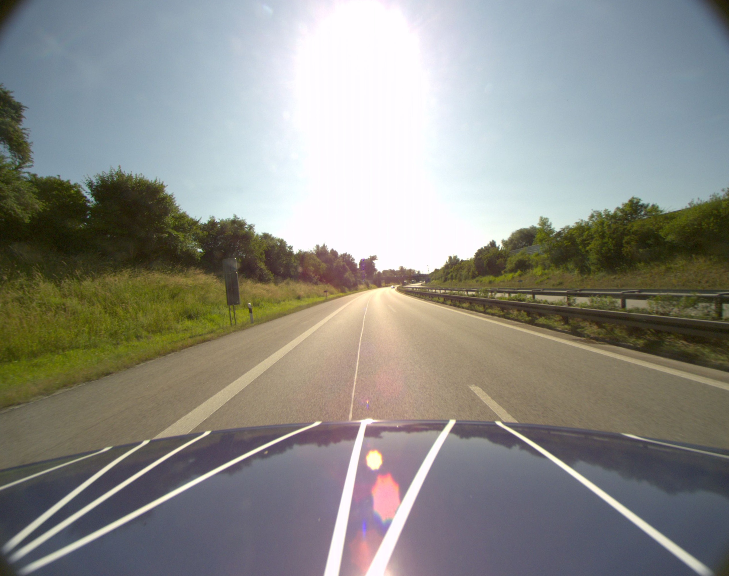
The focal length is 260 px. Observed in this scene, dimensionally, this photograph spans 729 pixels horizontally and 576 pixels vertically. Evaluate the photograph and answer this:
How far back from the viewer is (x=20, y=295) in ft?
28.1

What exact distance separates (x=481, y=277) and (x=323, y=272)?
37012 millimetres

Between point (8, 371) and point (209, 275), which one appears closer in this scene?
point (8, 371)

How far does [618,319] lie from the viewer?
6158 millimetres

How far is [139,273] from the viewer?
13.9 meters

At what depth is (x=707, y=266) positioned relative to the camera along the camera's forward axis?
62.0ft

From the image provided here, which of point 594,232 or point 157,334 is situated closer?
point 157,334

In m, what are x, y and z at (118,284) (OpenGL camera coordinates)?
(-11.36, 0.16, -12.01)

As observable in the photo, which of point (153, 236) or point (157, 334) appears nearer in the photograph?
point (157, 334)

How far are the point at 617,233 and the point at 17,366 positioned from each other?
135ft

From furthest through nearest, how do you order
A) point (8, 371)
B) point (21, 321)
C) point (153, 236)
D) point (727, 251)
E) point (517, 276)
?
1. point (517, 276)
2. point (727, 251)
3. point (153, 236)
4. point (21, 321)
5. point (8, 371)

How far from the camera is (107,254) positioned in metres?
16.0

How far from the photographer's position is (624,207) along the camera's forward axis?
92.2 feet

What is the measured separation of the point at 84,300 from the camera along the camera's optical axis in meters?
9.97

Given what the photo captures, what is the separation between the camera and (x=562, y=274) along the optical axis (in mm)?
33572

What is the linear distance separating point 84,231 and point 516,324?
20730 millimetres

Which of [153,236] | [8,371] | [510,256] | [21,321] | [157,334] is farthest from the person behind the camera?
[510,256]

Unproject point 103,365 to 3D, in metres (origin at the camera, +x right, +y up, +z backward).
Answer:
(-6.67, -1.99, -6.63)

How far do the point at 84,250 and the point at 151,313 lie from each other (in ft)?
16.6

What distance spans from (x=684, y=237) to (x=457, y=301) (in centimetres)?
1929

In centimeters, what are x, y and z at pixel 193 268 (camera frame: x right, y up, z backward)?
(-1368, 154, -2082)

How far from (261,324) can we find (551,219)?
138 ft

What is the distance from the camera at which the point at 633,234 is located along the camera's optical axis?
89.6 feet
